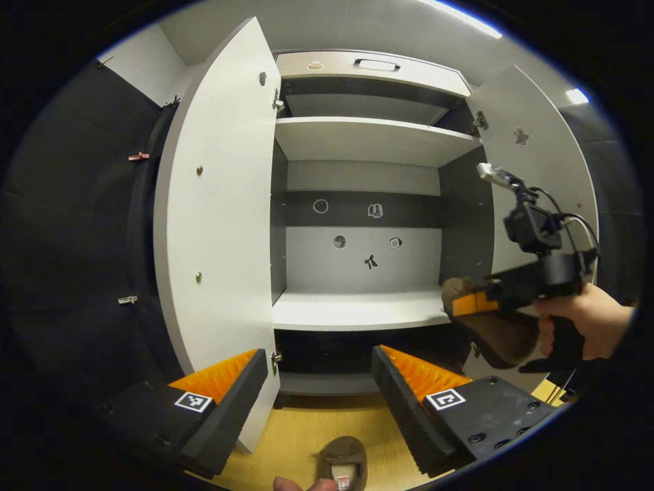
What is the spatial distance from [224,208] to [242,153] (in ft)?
0.31

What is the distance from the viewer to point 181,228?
0.14m

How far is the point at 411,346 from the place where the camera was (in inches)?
21.60

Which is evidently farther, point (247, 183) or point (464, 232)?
point (464, 232)

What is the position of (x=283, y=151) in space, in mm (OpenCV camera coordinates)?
(-117, -295, 544)

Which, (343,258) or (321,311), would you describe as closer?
(321,311)

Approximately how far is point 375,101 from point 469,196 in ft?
1.30

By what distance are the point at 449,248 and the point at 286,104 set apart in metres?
0.67

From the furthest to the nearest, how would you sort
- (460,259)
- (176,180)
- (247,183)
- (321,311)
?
1. (460,259)
2. (321,311)
3. (247,183)
4. (176,180)

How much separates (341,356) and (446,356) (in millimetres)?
296

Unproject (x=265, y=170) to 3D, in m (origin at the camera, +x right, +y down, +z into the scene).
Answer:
(-0.102, -0.143, 0.336)

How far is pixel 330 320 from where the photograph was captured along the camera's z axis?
1.304 feet

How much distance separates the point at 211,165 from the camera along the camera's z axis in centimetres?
17.1

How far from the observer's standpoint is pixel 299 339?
1.993 ft

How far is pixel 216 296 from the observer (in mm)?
191

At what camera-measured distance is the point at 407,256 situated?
0.65 meters

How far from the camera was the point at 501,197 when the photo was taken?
13.16 inches
